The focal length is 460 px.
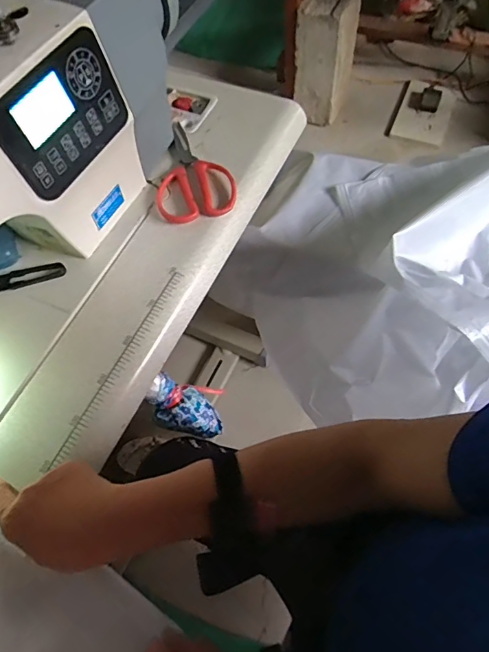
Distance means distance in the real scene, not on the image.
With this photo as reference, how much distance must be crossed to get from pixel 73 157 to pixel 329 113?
1.431 m

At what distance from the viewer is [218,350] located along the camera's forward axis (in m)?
1.311

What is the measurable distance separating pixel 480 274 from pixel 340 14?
1055mm

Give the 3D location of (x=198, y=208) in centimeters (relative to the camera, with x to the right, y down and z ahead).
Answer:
(-5.9, -15.2, 60.0)

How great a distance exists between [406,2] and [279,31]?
20.45 inches

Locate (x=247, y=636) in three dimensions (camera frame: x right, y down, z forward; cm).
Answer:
(0.7, 70.6, 104.7)

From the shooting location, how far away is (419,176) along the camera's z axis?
2.881 feet

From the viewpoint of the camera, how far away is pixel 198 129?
2.216ft

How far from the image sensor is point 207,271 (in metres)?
0.579

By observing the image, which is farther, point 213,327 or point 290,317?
point 213,327

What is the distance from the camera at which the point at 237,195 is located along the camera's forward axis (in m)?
0.606

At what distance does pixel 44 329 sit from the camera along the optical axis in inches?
21.18

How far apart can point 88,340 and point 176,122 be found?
0.358 metres

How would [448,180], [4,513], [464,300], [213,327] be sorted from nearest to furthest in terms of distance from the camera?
[4,513] → [464,300] → [448,180] → [213,327]

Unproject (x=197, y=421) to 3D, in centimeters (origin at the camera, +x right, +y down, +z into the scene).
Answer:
(-7.3, 14.9, 71.8)

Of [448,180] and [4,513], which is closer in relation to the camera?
[4,513]

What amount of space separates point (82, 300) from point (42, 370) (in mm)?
92

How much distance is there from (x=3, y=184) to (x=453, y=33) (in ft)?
5.670

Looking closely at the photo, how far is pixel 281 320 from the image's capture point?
96.9 cm

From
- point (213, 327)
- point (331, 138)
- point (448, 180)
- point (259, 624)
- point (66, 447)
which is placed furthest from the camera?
point (331, 138)

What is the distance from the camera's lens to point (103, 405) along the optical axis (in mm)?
490

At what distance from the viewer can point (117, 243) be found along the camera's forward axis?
586mm

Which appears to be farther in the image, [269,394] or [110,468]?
[269,394]
